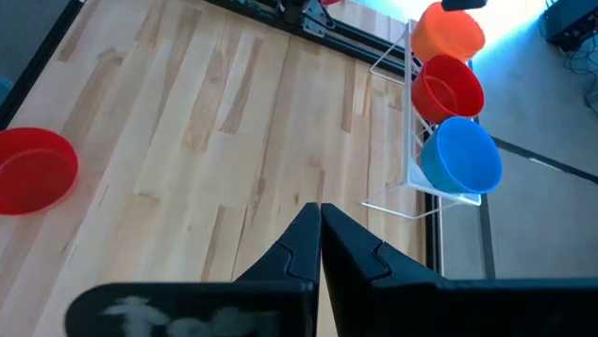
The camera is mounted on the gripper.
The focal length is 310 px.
1. Please identify which of the point at x=535, y=157 and the orange bowl at pixel x=449, y=32 is nearest the camera.
A: the orange bowl at pixel x=449, y=32
B: the point at x=535, y=157
A
2. How far are the blue bowl at pixel x=459, y=155 and the orange bowl at pixel x=449, y=32 from each other?
A: 466 mm
B: 992 mm
C: 2110 mm
D: 219 mm
D
3. Length of the straight line joining the point at x=535, y=157 and the red bowl at pixel x=449, y=86?
A: 2245 mm
B: 973 mm
C: 1478 mm
D: 641 mm
A
4. The point at x=39, y=262 and the point at x=496, y=69: distance?
A: 1386 mm
B: 2996 mm
B
